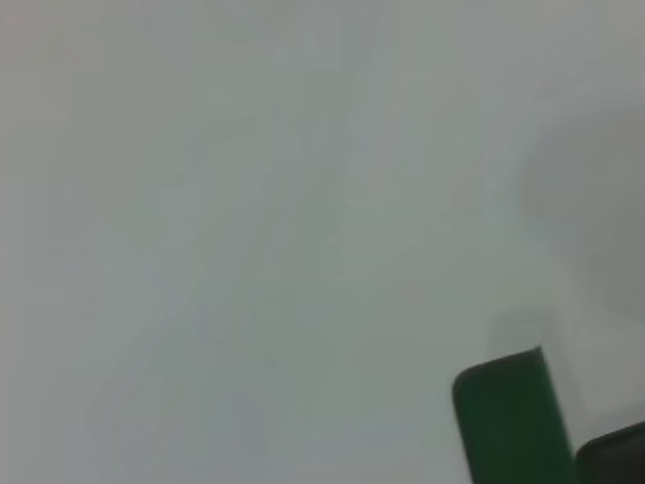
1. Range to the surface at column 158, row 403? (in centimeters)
The surface at column 158, row 403 sits about 34.5 cm away.
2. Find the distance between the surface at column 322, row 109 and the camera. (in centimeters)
34.0 cm.
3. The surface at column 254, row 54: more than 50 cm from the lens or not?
No
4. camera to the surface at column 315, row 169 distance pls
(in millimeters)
The camera is 335 mm from the surface at column 315, row 169.
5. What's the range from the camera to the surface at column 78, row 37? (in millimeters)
It's about 423 mm away.
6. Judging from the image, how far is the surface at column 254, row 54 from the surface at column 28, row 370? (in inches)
The distance is about 5.2 in.
